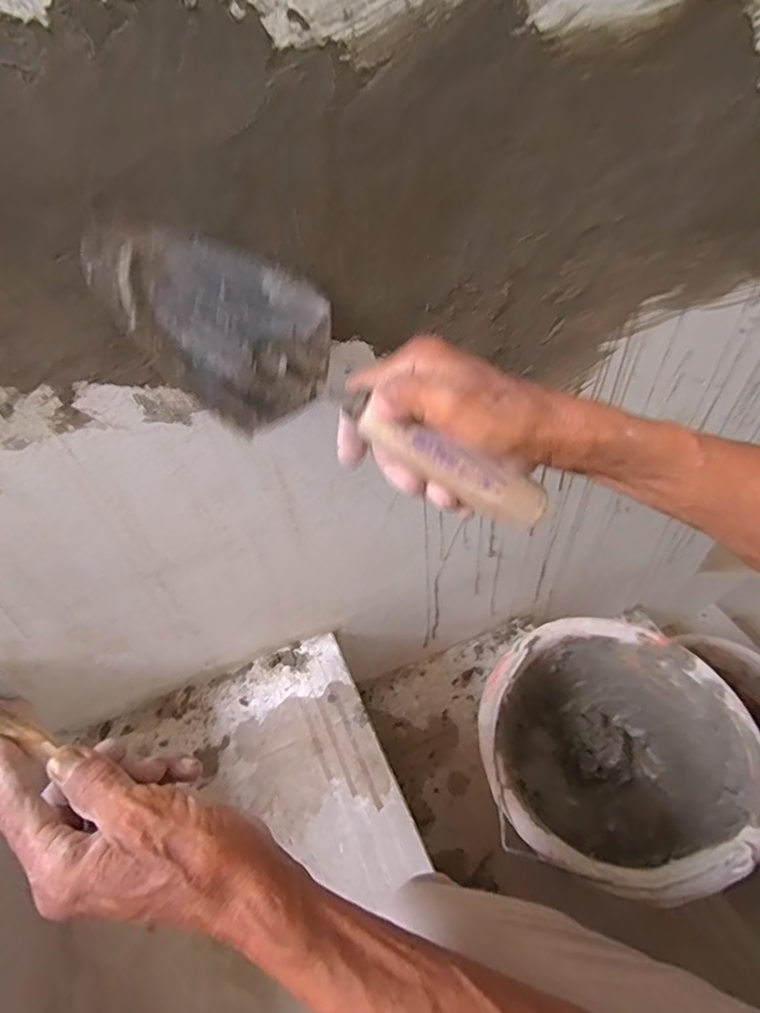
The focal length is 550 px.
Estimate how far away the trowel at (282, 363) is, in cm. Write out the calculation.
Endpoints: (109, 226), (523, 526)
Real span ≈ 29.2 cm
Span in pixels = √((523 − 109)² + (526 − 226)²) = 511 px
Depth = focal length × real span / span in pixels = 550 × 29.2 / 511 = 31.4 cm
